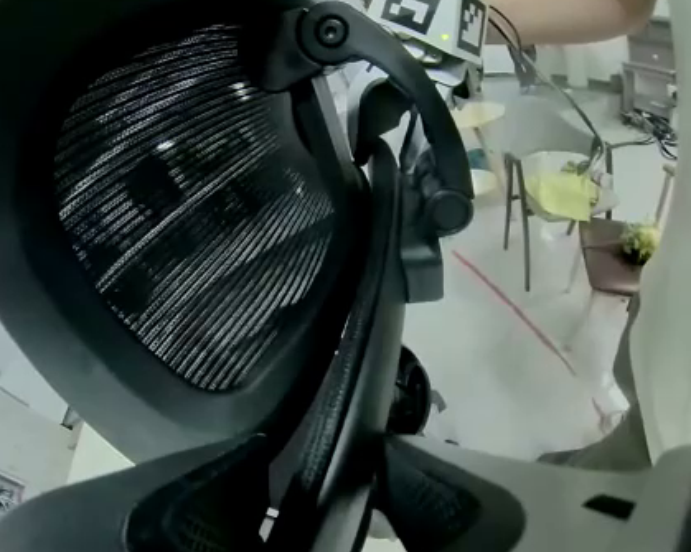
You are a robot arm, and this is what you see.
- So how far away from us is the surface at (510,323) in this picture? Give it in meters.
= 1.130
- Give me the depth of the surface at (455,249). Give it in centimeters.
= 160.1
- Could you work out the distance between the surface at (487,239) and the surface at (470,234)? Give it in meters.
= 0.120
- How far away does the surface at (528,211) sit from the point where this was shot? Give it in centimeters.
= 101.0
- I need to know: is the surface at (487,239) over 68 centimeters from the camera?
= yep
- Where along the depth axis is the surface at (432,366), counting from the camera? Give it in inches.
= 45.4
